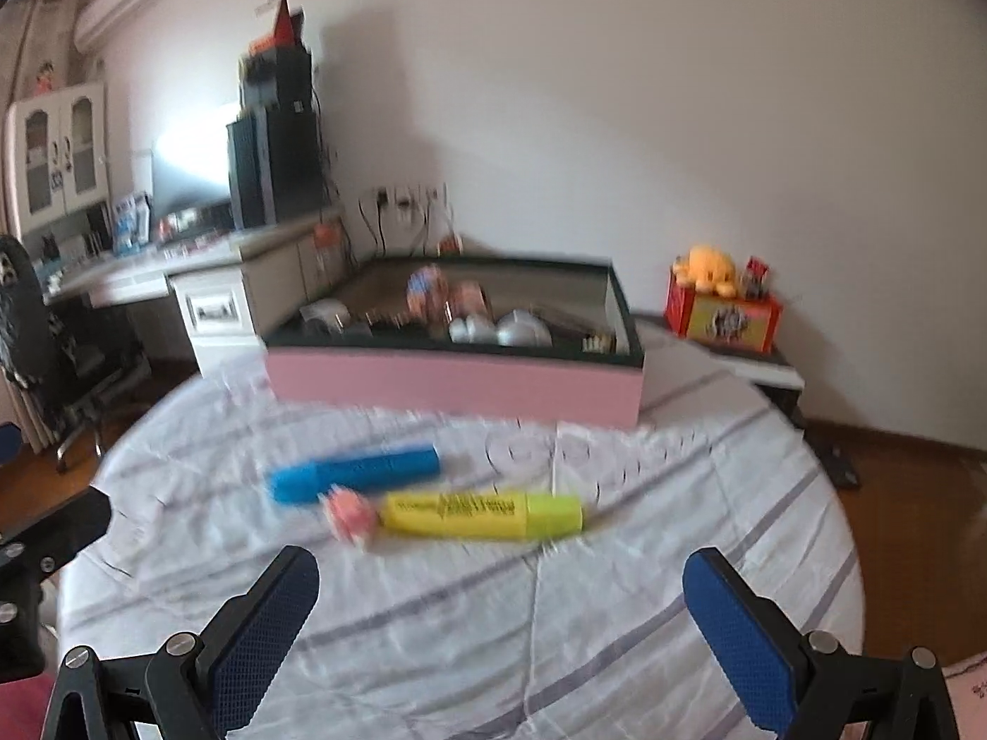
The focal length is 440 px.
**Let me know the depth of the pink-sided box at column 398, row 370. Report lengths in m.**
approx. 0.288 metres

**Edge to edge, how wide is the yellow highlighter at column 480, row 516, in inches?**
approx. 0.9 inches

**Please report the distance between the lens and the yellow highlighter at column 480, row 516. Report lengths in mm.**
approx. 211 millimetres

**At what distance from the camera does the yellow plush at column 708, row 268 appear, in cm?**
approx. 103.4 centimetres

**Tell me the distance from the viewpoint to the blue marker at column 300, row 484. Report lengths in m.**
approx. 0.225 metres

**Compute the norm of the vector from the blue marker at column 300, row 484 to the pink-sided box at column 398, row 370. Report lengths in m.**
approx. 0.105 metres

